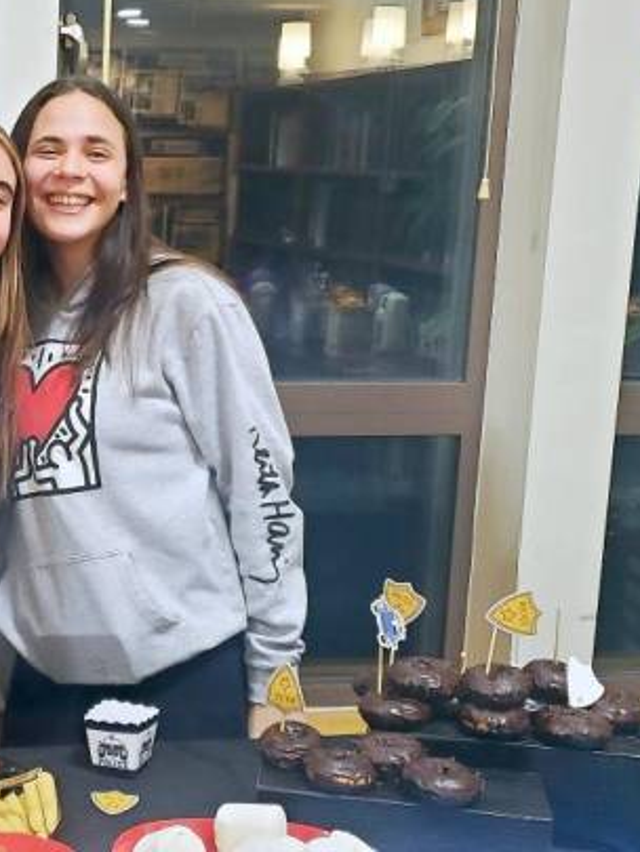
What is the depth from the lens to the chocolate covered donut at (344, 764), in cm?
133.6
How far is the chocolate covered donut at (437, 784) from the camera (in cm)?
130.4
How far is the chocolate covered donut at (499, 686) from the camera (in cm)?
147.9
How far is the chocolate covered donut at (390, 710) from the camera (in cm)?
147.6
